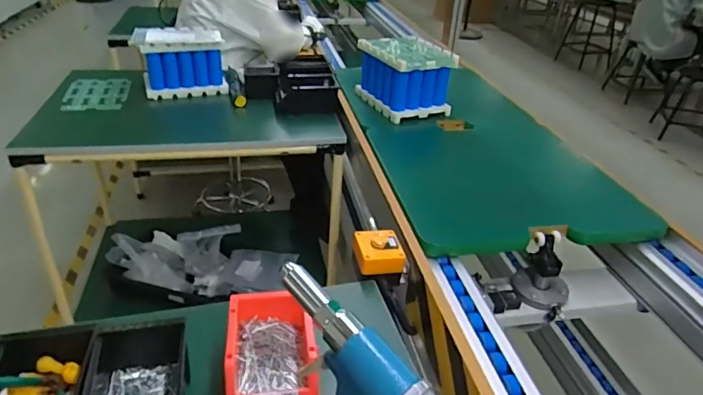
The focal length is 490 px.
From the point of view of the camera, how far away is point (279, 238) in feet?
7.03

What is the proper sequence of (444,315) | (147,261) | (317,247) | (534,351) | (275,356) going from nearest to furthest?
(275,356) → (444,315) → (534,351) → (147,261) → (317,247)

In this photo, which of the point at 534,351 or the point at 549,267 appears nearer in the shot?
the point at 549,267

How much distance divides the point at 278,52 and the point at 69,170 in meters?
1.04

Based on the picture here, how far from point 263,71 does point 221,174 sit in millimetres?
914

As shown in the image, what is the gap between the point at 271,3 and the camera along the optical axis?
6.209ft

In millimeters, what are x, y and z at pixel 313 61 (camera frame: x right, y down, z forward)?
(-131, -470, 1704)

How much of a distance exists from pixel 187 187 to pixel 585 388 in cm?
210.0

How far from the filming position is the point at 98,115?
143.9cm

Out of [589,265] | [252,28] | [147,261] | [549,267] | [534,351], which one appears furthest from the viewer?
[252,28]

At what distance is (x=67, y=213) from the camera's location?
84.73 inches

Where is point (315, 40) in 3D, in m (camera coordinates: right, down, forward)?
(-0.154, -0.670, 2.112)

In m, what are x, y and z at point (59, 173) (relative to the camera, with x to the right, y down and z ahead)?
(-1.230, -0.101, 2.082)

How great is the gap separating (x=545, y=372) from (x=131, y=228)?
1.66m

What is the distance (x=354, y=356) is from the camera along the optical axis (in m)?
0.37

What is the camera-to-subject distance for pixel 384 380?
0.36m

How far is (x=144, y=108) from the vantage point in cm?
150.3

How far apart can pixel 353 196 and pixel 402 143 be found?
8.61 inches

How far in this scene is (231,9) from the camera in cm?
183.4

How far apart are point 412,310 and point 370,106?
769 mm

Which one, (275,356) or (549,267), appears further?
(549,267)

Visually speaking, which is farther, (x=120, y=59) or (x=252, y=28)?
(x=120, y=59)

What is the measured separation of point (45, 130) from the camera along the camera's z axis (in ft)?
4.48
